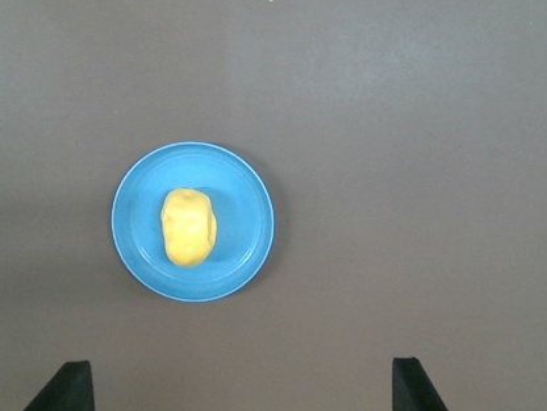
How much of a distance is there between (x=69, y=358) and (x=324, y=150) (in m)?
0.43

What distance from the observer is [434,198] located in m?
0.64

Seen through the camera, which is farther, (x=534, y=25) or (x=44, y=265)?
(x=44, y=265)

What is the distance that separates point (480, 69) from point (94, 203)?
506 millimetres

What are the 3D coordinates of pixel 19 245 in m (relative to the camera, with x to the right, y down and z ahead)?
(-0.327, 0.051, 0.657)

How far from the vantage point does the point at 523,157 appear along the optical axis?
623 mm

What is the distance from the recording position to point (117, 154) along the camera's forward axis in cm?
63.2

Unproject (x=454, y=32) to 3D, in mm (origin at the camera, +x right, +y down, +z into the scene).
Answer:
(217, -208, 597)

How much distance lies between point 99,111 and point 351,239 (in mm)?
352

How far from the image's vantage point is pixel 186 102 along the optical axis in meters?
0.62

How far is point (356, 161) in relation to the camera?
62.8cm

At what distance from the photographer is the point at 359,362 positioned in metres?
0.68

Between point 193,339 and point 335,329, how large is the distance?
0.611 ft

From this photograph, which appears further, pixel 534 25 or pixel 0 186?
pixel 0 186

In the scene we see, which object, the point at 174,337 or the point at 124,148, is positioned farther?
the point at 174,337

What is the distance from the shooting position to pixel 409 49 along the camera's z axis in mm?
602

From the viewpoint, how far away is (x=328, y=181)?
63.3cm

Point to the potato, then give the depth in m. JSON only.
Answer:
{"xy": [187, 227], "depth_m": 0.587}
